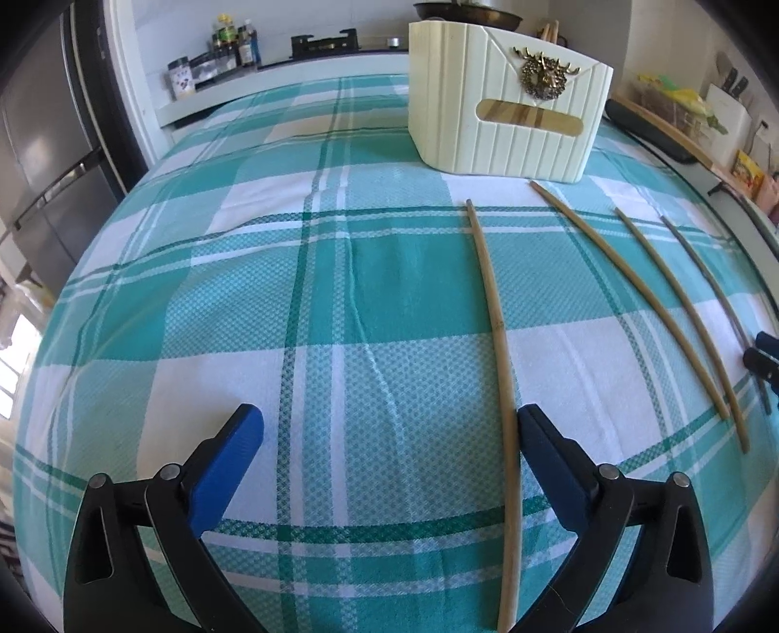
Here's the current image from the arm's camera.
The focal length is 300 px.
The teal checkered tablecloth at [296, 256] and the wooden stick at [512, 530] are 6.6in apart.
